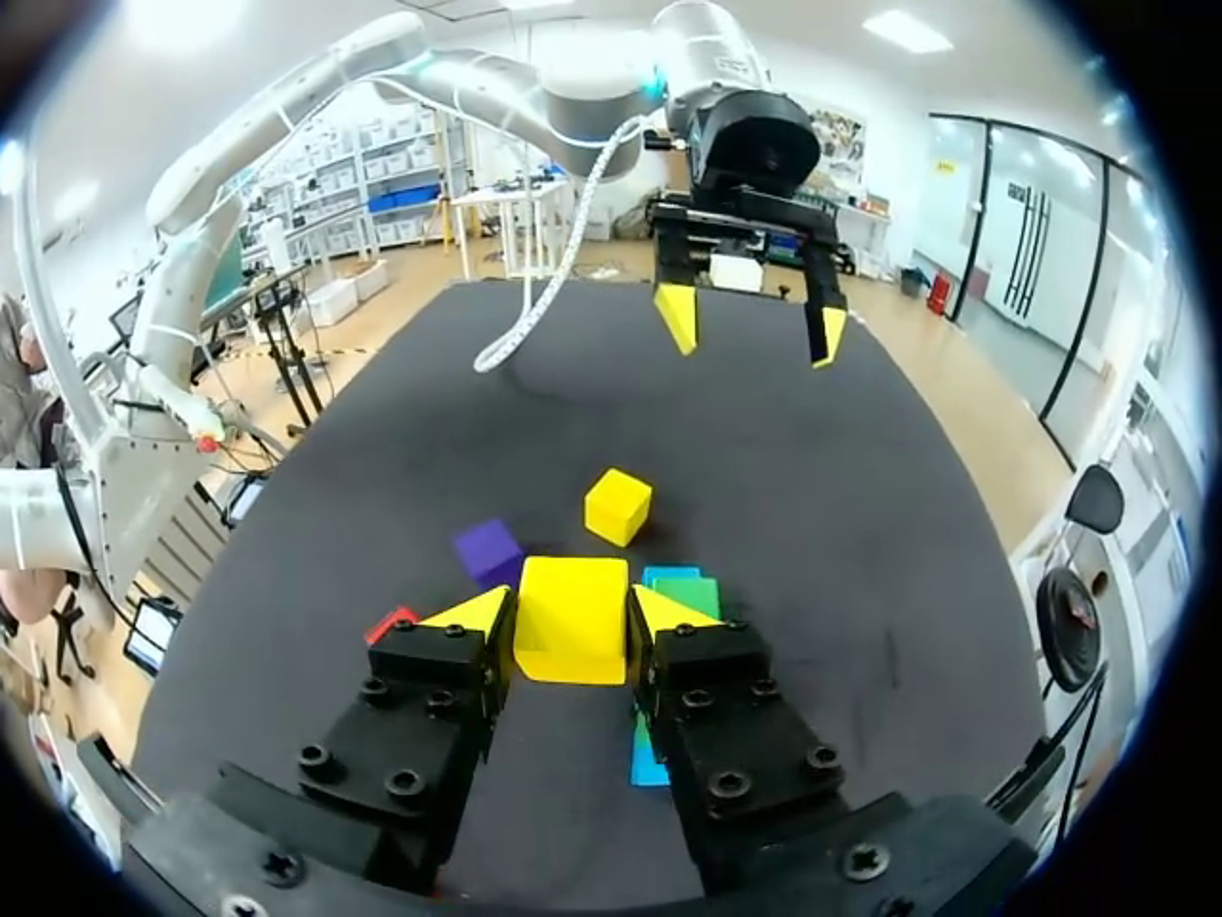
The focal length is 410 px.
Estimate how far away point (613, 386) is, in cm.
37.3
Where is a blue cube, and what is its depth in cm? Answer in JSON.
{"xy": [489, 553], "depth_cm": 20.9}
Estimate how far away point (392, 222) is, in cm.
374.0
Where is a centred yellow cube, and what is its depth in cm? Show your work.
Position in the image: (617, 501)
Endpoints: (601, 536), (631, 476)
Size in the image = sqrt((631 - 601)**2 + (536 - 476)**2) = 67 px
True size ~ 4.1 cm
Distance from the camera = focal length * true size / size in the image = 410 * 4.1 / 67 = 25.1 cm
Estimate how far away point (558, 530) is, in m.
0.256
